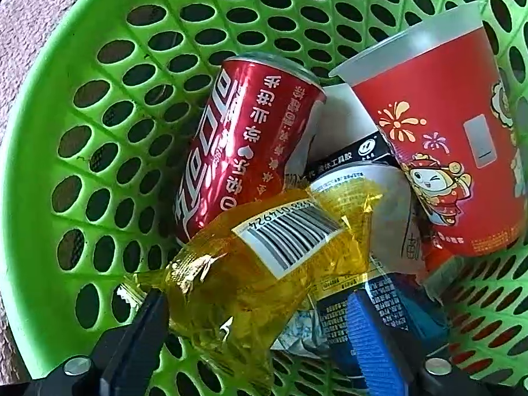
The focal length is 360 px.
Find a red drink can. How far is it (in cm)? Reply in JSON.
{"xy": [244, 143], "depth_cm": 17.5}
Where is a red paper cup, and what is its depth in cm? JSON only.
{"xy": [445, 132], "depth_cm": 13.6}
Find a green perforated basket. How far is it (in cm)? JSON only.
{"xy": [25, 156], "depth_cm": 11.3}
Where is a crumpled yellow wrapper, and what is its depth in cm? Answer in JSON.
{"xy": [249, 288], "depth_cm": 11.7}
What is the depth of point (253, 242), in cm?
11.6
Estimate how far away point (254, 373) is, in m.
0.12
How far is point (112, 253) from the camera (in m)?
0.15
